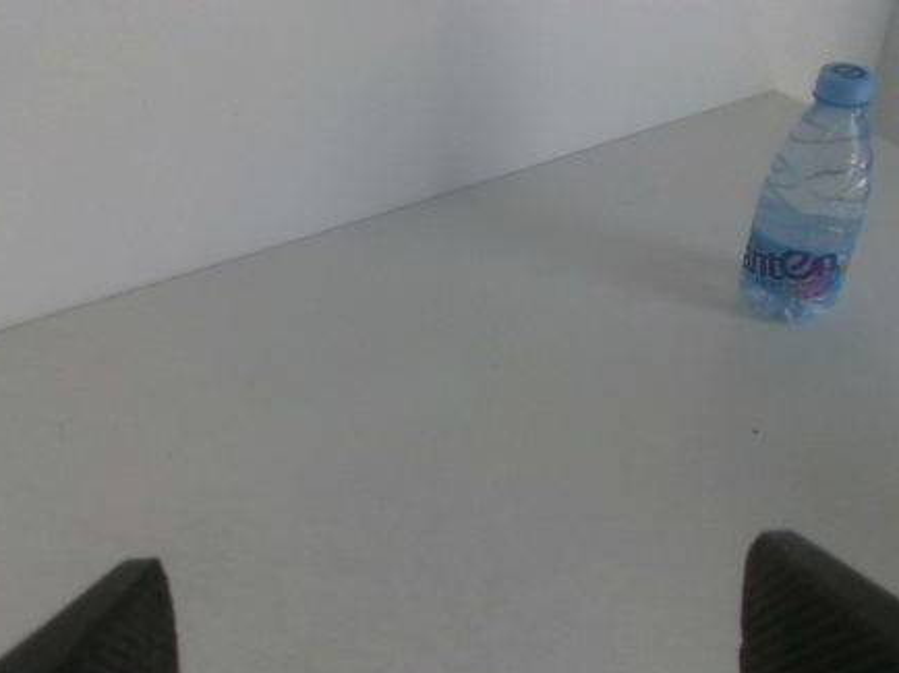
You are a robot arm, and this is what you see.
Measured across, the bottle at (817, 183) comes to 60 mm.
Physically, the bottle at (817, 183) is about 165 mm in length.
